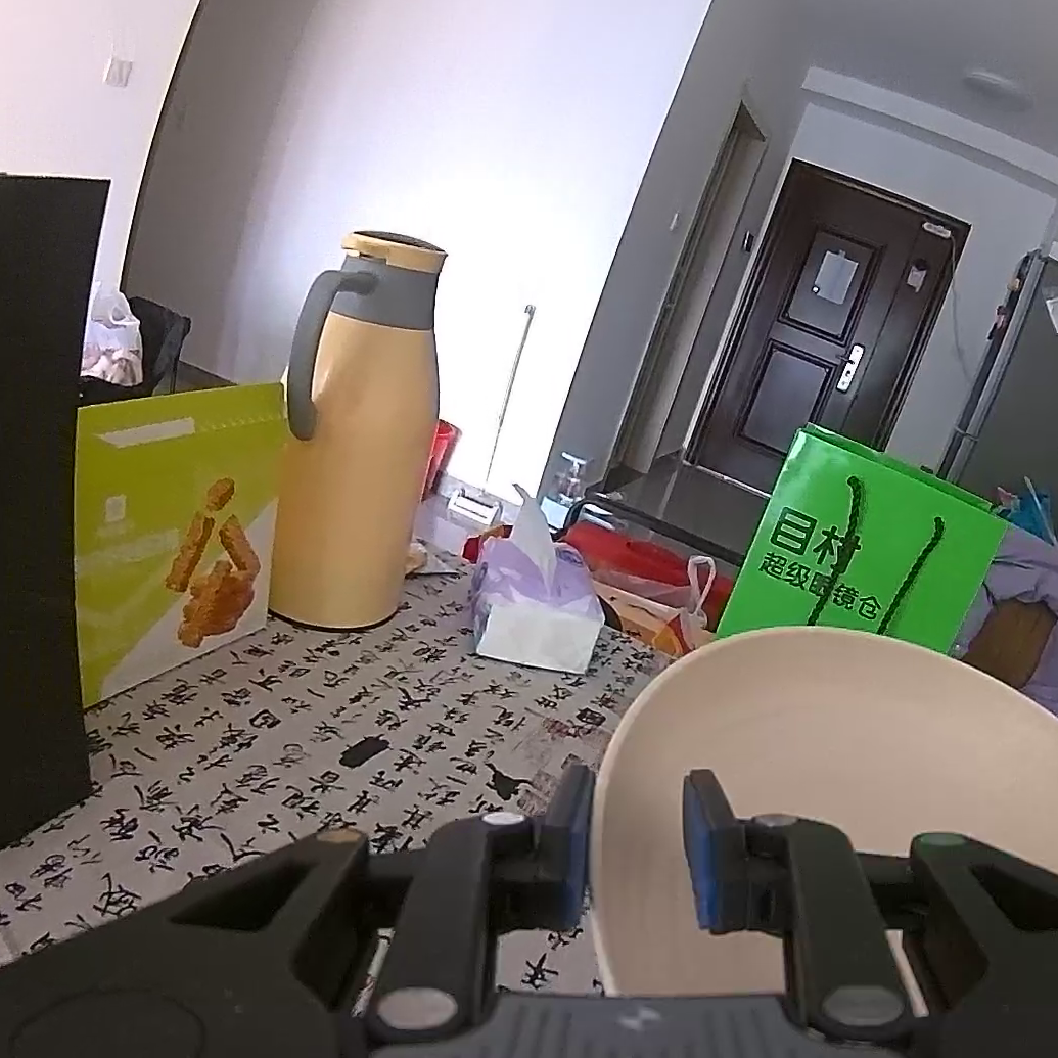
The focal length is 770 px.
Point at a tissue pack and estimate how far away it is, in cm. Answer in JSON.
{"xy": [540, 613], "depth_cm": 66.1}
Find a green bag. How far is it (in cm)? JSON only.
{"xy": [867, 552], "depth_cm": 56.6}
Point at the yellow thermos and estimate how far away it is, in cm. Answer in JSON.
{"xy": [361, 450], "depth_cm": 56.2}
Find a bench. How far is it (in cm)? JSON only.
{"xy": [264, 726], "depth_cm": 48.4}
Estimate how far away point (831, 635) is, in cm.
22.5
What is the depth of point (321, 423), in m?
0.542
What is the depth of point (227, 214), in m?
3.156
